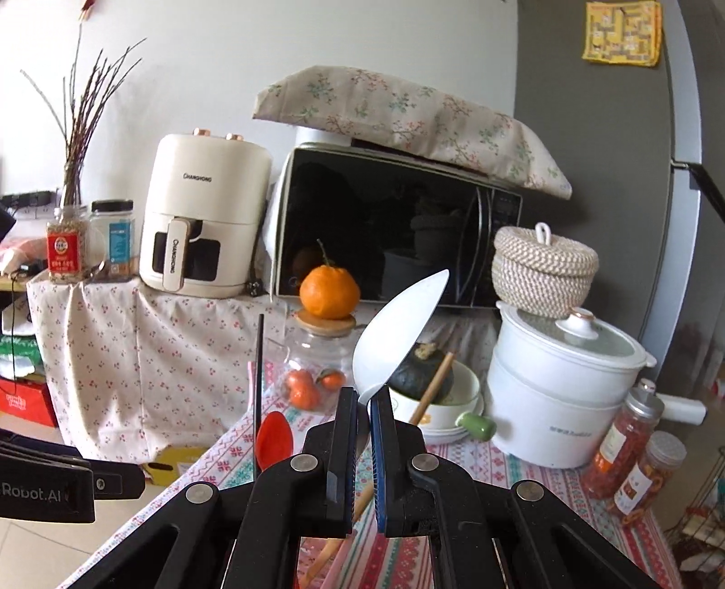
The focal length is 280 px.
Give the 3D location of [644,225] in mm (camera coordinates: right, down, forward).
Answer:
(564, -160, 482)

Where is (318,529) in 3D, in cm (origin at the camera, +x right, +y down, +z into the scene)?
(-1.1, 5.4, 6.7)

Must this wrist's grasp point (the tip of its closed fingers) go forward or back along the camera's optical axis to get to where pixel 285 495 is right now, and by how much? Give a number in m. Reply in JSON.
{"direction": "back", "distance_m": 0.062}

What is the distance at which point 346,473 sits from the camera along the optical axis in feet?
0.261

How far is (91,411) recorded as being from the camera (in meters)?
0.463

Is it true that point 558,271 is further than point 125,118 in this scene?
No

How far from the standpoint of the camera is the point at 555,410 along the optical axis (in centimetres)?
34.9

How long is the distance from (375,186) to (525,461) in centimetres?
48.8

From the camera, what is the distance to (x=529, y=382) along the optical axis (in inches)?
14.72

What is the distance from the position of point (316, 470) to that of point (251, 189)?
0.591 metres

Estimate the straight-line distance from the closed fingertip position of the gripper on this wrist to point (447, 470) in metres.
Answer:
0.056

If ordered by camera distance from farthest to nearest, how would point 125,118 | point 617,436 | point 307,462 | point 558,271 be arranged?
point 125,118, point 558,271, point 617,436, point 307,462

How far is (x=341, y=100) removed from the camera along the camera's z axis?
0.443 metres

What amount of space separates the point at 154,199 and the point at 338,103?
37.2 cm

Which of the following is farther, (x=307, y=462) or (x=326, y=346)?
(x=326, y=346)

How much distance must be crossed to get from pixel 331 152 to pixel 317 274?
0.207 metres

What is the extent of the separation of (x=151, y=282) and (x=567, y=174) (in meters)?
0.966

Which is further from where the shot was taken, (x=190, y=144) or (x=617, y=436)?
(x=190, y=144)

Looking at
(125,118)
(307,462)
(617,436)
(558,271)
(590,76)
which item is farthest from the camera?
(125,118)

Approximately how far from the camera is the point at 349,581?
0.717ft

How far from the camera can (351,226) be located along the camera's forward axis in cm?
54.5

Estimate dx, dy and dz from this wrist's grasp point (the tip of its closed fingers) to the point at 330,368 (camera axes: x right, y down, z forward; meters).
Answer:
(-0.054, 0.062, 0.385)

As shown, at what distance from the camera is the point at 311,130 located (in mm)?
473

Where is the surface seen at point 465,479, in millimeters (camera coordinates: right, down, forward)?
(26, 44, 74)

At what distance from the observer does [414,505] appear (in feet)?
0.229

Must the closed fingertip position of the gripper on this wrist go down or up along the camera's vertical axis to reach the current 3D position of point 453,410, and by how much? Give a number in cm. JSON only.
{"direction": "down", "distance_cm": 9.4}

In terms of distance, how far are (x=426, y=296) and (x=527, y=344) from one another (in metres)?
0.322
